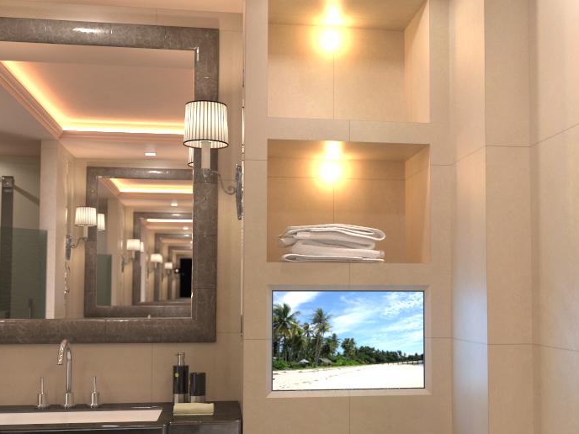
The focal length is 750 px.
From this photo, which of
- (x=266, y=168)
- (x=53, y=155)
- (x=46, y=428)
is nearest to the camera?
(x=46, y=428)

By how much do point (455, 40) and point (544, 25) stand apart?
45 centimetres

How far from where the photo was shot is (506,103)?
95.1 inches

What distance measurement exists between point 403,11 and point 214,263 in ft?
4.17

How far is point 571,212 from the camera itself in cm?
211

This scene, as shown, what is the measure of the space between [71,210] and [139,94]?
55 centimetres

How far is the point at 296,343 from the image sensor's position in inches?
105

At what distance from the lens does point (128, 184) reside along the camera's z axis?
10.2ft

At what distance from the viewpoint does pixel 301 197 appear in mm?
3079

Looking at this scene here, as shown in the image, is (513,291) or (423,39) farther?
(423,39)

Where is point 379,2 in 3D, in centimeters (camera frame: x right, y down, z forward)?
(35, -82, 290)

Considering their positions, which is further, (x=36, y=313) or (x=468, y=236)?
(x=36, y=313)

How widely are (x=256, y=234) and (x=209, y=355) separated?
27.5 inches

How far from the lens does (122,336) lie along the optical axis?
303cm

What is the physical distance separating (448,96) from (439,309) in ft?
2.62

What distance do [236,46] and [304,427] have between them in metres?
1.62

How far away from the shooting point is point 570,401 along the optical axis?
2.07 meters

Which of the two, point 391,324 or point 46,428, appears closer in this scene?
point 46,428

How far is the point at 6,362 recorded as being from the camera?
3.02m

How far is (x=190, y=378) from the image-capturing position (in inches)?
114

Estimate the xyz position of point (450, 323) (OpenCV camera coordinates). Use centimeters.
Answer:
(59, 39, 270)

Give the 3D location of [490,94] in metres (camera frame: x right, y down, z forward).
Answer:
(0.65, -0.40, 2.41)

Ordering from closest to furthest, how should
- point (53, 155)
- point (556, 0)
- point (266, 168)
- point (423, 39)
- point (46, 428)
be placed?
point (556, 0)
point (46, 428)
point (266, 168)
point (423, 39)
point (53, 155)
